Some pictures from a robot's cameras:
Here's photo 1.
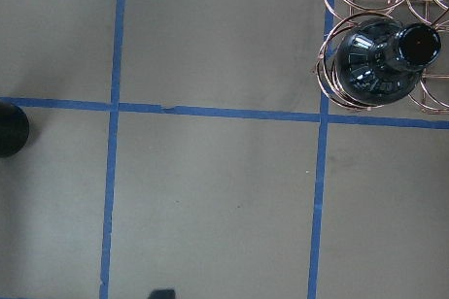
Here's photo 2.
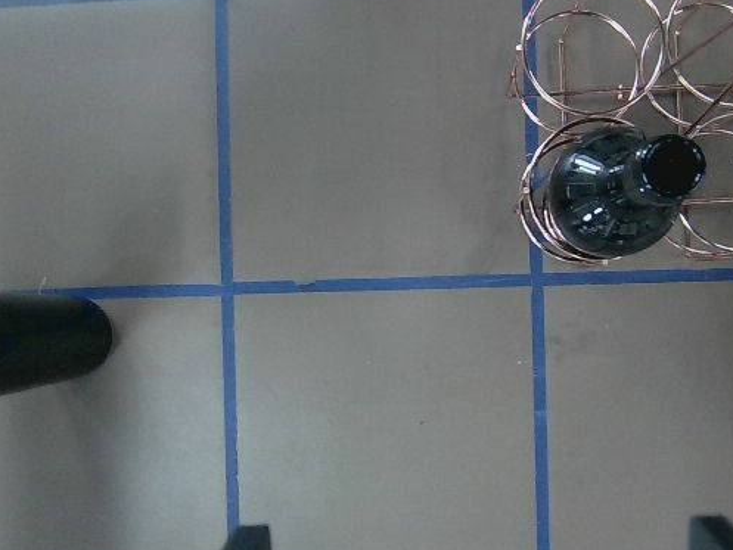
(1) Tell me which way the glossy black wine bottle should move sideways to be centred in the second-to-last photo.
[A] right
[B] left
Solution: B
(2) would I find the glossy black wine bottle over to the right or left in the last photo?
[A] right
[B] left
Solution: B
